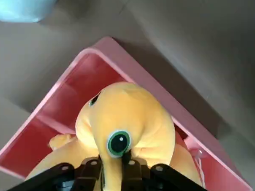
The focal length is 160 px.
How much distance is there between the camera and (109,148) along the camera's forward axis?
121 mm

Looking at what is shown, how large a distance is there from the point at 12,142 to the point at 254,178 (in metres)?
0.519

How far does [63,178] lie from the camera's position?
0.319 ft

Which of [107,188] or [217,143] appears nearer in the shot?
[107,188]

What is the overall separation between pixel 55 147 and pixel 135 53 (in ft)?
0.539

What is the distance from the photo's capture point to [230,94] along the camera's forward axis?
275 millimetres

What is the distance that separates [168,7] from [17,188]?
0.766 ft

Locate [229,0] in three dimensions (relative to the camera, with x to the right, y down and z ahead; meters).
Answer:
(0.127, -0.119, 0.204)

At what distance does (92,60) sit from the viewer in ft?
0.817

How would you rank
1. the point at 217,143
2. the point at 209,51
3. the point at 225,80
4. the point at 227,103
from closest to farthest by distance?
1. the point at 209,51
2. the point at 225,80
3. the point at 227,103
4. the point at 217,143

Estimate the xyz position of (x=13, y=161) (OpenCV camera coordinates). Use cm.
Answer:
(-17.8, 10.3, 25.1)

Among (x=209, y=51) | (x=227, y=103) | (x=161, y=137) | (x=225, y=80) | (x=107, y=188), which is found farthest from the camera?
(x=227, y=103)

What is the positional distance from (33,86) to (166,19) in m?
0.239

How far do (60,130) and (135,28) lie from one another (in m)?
0.242

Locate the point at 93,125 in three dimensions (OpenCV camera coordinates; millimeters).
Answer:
(-27, 24, 132)

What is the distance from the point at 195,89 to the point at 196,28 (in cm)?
9.8

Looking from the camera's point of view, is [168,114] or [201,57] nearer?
[168,114]

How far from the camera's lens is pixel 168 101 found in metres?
0.252

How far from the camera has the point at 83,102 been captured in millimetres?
293

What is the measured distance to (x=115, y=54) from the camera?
0.197m

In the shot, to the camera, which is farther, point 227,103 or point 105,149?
point 227,103

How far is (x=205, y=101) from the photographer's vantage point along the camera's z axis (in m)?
0.284

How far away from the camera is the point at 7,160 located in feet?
0.807
